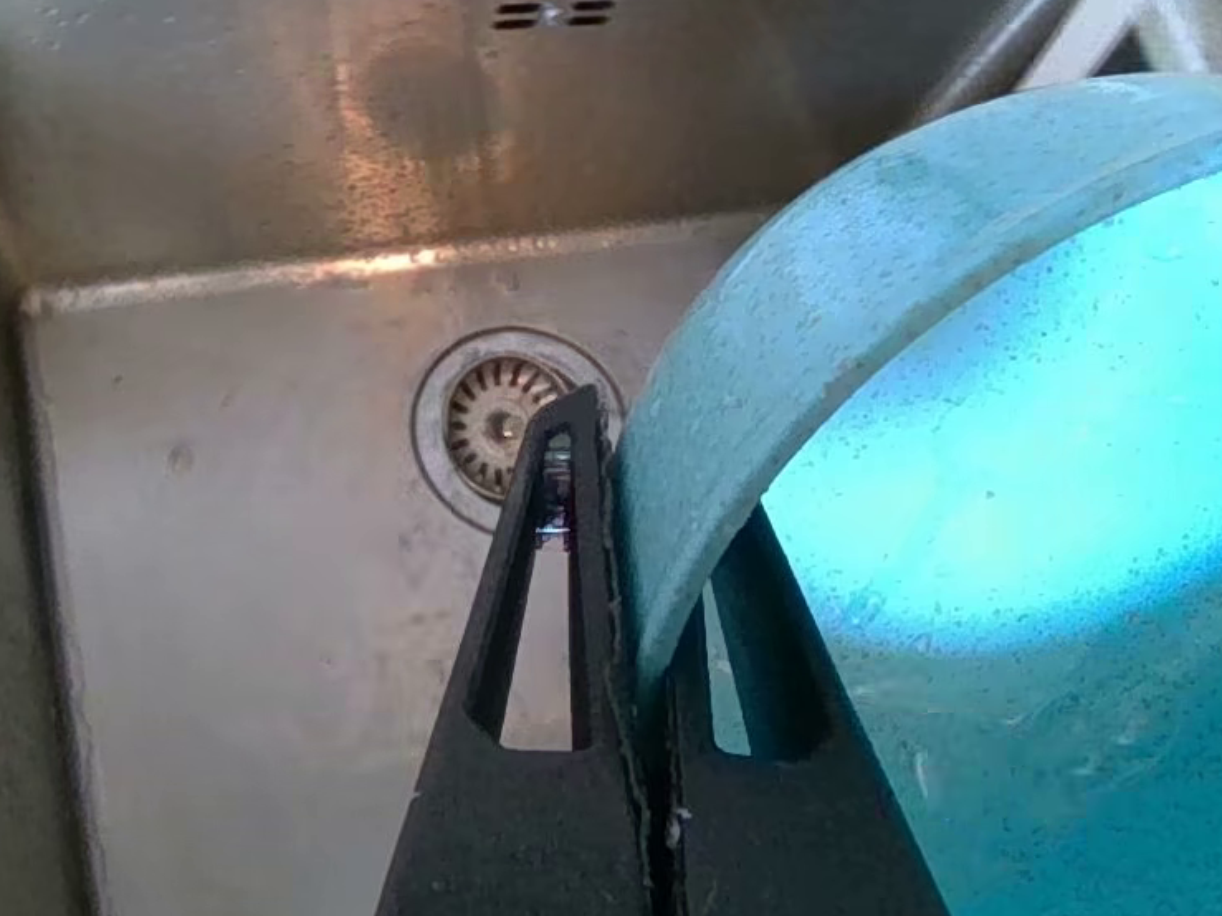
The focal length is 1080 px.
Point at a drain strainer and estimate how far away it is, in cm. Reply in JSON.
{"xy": [508, 372], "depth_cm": 57.0}
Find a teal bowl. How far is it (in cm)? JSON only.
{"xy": [1155, 475], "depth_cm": 16.2}
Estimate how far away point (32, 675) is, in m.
0.441
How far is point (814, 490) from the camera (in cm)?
16.2
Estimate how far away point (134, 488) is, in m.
0.516
